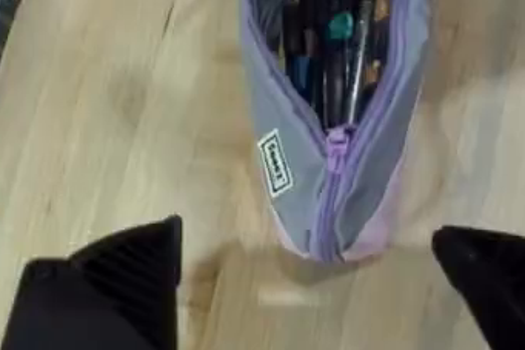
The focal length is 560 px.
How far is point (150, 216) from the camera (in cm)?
42.5
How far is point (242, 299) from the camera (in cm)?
39.8
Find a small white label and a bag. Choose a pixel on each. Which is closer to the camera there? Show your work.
Small white label: at (270, 144), depth ~ 36.2 cm
Bag: at (331, 168), depth ~ 31.1 cm
Comparison: 31.1 < 36.2
Closer to the camera: bag
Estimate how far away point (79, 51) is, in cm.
46.4
